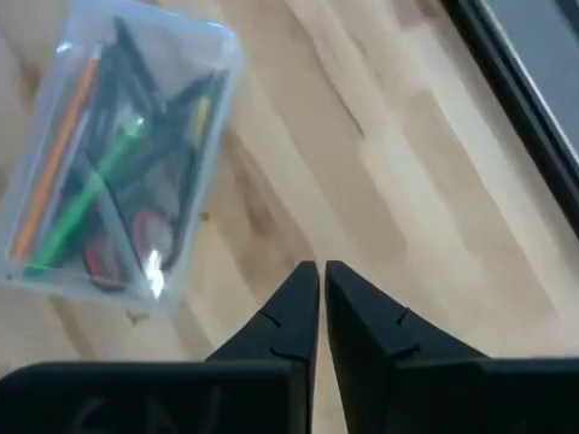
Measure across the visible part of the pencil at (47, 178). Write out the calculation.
Physical size ≈ 16.6 cm
Opposite edges: (17, 259), (93, 57)
Size in pixels = sqrt((93 - 17)^2 + (259 - 57)^2) = 216 px
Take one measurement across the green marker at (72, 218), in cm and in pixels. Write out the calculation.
Physical size ≈ 14.2 cm
Opposite edges: (33, 275), (141, 118)
Size in pixels = sqrt((141 - 33)^2 + (275 - 118)^2) = 191 px
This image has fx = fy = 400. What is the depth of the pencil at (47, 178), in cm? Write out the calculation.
Depth = focal length * physical size / size in pixels = 400 * 16.6 / 216 = 30.7 cm
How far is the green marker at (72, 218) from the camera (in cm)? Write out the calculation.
Depth = focal length * physical size / size in pixels = 400 * 14.2 / 191 = 29.7 cm
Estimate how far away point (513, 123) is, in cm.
34.7
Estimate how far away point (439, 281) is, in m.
0.32
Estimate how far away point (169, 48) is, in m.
0.32
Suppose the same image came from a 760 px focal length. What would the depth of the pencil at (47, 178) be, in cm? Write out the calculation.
Depth = focal length * physical size / size in pixels = 760 * 16.6 / 216 = 58.4 cm
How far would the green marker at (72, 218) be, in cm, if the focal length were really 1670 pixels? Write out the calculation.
Depth = focal length * physical size / size in pixels = 1670 * 14.2 / 191 = 124.2 cm
